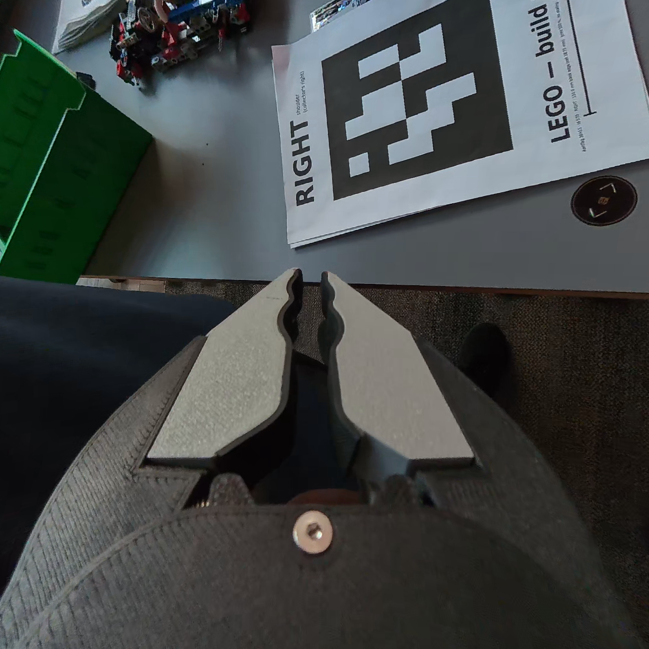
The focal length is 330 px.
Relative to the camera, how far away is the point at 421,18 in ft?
0.927

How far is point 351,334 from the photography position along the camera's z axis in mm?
98

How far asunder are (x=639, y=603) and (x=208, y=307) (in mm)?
1080

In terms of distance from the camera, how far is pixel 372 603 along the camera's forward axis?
0.149 ft

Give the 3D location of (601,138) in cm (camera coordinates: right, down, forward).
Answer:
(19.3, -13.2, 23.0)

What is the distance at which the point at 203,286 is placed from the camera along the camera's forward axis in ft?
4.268

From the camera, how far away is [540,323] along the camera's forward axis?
2.747ft

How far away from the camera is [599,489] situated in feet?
2.582

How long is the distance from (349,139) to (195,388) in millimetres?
307

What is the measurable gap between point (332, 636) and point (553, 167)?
30.2 cm

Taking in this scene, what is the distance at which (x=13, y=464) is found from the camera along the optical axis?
5.65 inches

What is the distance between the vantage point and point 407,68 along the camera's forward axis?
286mm

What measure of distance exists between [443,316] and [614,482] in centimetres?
51.0

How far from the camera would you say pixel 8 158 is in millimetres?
469

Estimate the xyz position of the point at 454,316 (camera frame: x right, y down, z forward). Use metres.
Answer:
(0.354, -0.028, 0.917)

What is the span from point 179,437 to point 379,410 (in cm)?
4.3

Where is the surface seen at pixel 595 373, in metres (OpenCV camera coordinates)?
(0.621, 0.107, 0.792)

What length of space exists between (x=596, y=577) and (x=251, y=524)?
2.06 inches
